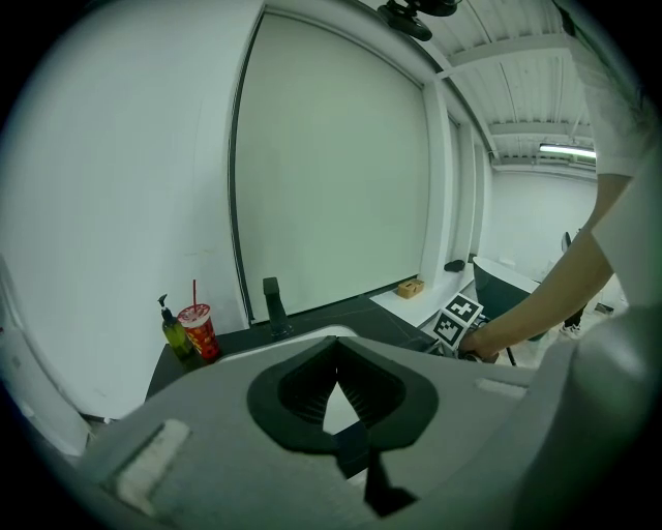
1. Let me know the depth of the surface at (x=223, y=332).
505mm.
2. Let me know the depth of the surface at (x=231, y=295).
502mm.
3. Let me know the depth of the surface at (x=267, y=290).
409mm.
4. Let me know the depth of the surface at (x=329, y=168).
743mm.
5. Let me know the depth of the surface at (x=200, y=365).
286mm.
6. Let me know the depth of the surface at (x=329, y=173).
751mm.
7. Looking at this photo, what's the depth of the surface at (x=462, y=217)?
1659mm, roughly.
